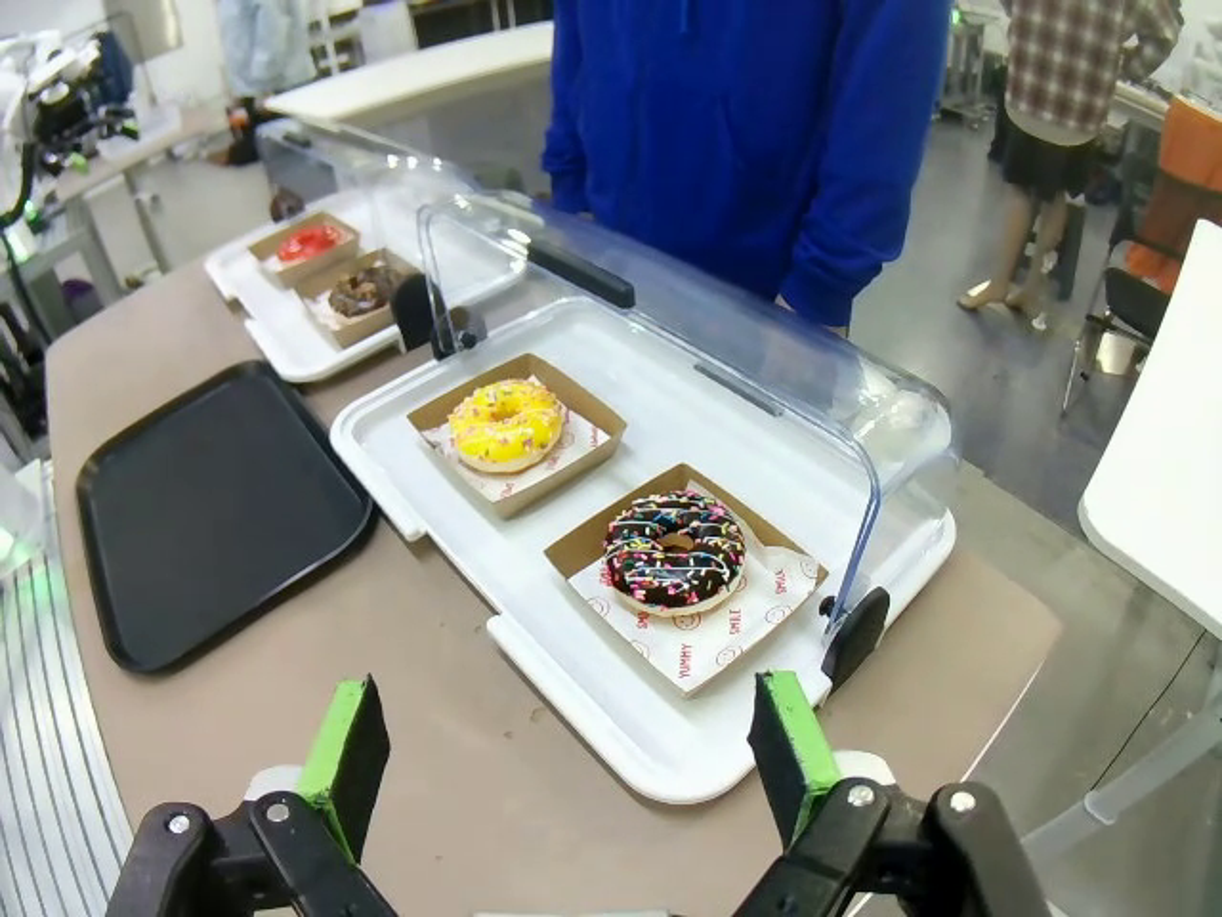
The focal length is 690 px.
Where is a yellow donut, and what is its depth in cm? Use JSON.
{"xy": [506, 425], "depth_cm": 54.1}
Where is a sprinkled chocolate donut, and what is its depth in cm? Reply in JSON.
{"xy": [673, 549], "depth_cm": 44.1}
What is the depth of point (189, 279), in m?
0.888
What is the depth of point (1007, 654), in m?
0.409
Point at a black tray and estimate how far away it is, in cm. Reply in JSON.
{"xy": [218, 505], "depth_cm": 54.9}
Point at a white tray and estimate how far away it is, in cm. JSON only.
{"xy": [676, 749], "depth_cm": 38.2}
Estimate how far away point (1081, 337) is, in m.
2.113
